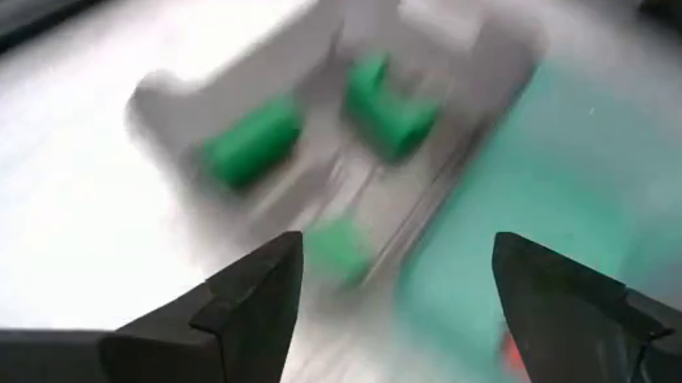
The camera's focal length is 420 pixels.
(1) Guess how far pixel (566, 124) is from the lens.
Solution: 27.3 centimeters.
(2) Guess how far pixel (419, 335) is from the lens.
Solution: 23.4 centimeters.
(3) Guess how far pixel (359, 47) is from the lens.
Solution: 30.8 centimeters.
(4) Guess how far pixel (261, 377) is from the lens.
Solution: 7.8 centimeters.
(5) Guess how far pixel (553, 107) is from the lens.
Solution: 26.8 centimeters.
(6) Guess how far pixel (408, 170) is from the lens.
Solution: 28.3 centimeters.
